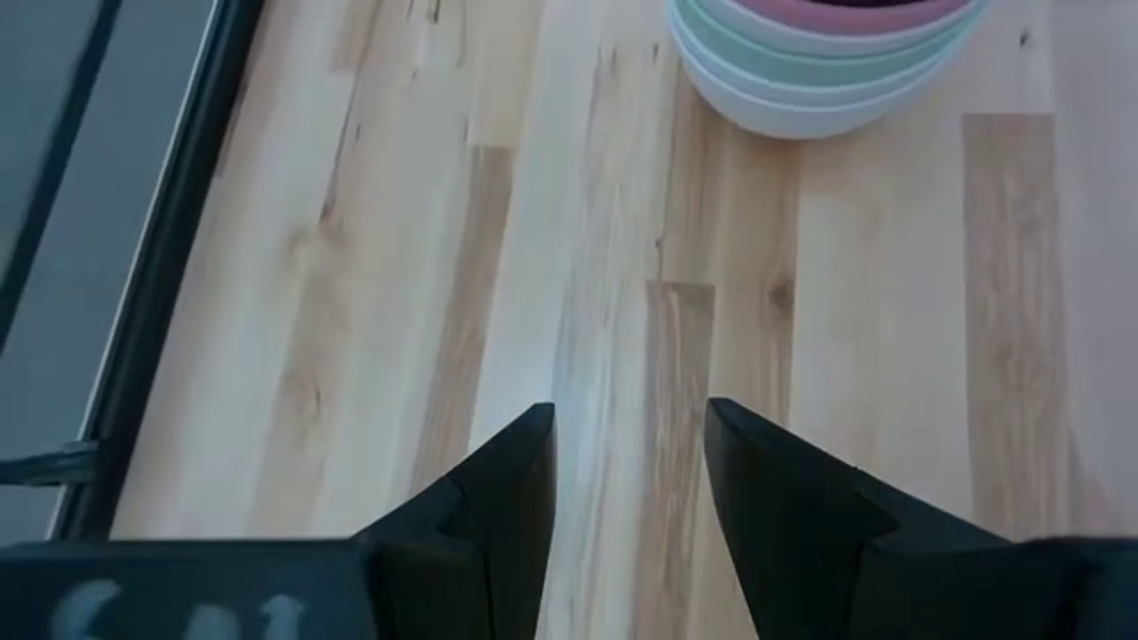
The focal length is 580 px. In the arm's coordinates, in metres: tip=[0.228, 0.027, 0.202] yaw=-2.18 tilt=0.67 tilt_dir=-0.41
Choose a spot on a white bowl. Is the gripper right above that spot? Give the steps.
White bowl: at (801, 41)
Where the gripper would land: (656, 477)
Gap right in the image ≈ 0.072 m
Gap up in the image ≈ 0.171 m
Image right, in the arm's axes = (cos(yaw), sin(yaw)) = (cos(-2.18), sin(-2.18)) = (-0.572, -0.820)
Image up, in the arm's axes = (-sin(yaw), cos(yaw)) = (0.820, -0.572)
Move = gap right * image right + gap up * image up = 0.072 * (-0.572, -0.820) + 0.171 * (0.820, -0.572) = (0.099, -0.157) m
New position = tip + move = (0.228, 0.027) + (0.099, -0.157) = (0.327, -0.130) m
Distance to move = sqrt(0.099^2 + (-0.157)^2) = 0.186 m
Lined up (within 0.02 m)? 0.186 >= 0.02, so no
